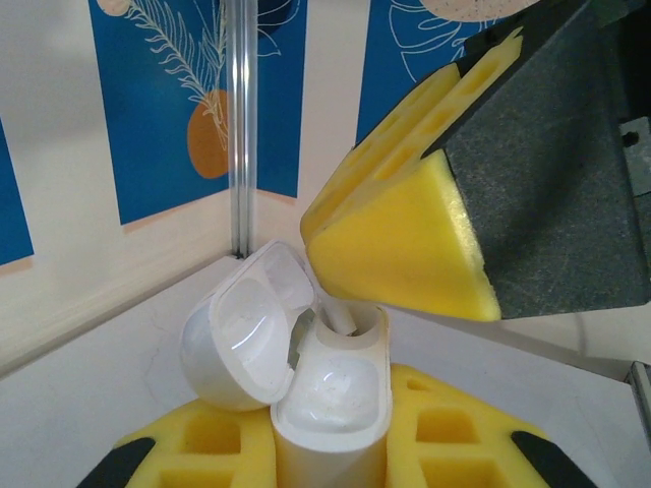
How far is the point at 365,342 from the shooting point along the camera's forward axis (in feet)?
0.273

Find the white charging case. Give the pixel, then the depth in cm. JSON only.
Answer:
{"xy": [331, 402], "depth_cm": 6.7}

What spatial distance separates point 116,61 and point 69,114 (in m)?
0.100

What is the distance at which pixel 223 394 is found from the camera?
2.35 inches

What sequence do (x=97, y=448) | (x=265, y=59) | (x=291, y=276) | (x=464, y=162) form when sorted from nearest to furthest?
(x=464, y=162) < (x=291, y=276) < (x=97, y=448) < (x=265, y=59)

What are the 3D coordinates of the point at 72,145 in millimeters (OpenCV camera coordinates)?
(-328, -124, 513)

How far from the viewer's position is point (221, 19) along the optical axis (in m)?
0.685

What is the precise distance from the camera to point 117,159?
0.575 meters

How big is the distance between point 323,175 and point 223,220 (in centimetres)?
23.6

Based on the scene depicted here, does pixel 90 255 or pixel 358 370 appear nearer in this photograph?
pixel 358 370

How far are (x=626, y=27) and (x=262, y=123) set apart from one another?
0.749 meters

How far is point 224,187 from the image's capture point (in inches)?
31.67

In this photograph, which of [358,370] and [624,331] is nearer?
[358,370]

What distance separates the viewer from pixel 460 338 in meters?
0.621

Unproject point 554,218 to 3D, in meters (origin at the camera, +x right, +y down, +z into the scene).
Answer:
(0.040, -0.004, 0.070)

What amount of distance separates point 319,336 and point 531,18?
78 millimetres

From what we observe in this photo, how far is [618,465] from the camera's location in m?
0.431

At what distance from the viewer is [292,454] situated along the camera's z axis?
0.061 meters
